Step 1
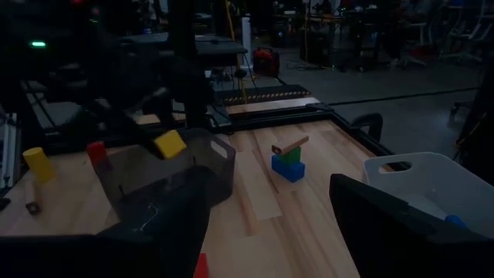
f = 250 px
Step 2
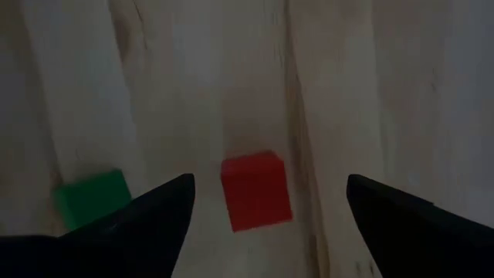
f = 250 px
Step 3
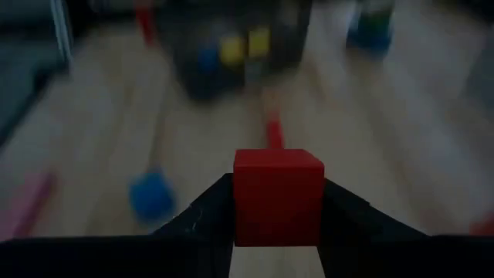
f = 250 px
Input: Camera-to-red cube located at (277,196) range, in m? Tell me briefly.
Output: Roughly 0.08 m.
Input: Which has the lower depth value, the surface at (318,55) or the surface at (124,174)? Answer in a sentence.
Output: The surface at (124,174) is closest.
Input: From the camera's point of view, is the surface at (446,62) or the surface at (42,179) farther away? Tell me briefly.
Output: The surface at (446,62), by depth.
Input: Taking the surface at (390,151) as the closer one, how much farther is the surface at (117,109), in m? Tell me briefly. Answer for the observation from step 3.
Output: 0.08 m more distance.
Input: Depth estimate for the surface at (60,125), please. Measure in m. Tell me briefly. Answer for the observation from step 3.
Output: 0.33 m from the camera.
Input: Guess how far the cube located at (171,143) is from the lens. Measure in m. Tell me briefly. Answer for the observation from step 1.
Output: Somewhere near 0.35 m.
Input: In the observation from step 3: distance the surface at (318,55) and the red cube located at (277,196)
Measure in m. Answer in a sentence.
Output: It comes to 0.37 m.
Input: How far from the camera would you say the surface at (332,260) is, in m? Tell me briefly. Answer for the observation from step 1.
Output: 0.32 m, roughly.
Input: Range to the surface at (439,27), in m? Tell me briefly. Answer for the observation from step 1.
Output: Approximately 4.31 m.
